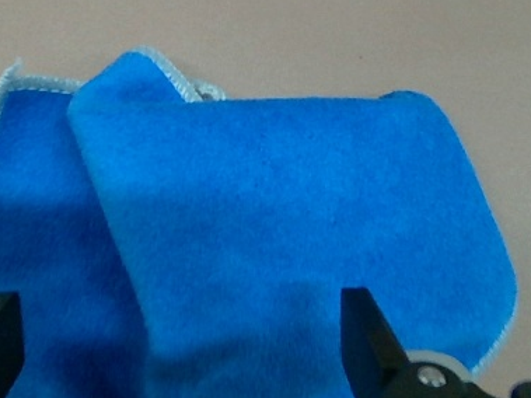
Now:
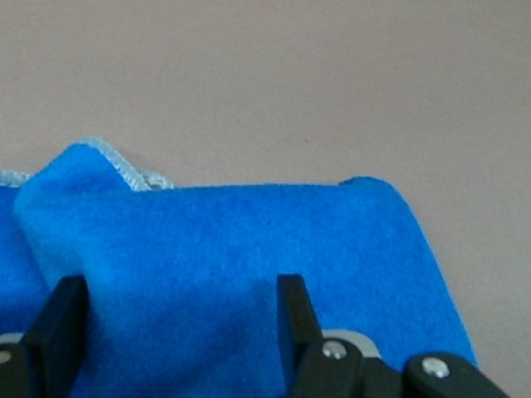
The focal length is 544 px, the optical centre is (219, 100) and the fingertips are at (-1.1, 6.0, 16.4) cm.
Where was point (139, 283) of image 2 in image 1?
[182, 195]
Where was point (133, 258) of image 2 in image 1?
[177, 172]
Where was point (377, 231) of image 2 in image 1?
[418, 143]
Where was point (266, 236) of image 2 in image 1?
[309, 149]
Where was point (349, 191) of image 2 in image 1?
[390, 104]
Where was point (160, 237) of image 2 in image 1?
[204, 152]
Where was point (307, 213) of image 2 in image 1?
[349, 127]
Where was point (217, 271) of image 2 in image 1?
[261, 182]
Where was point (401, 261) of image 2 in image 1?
[441, 171]
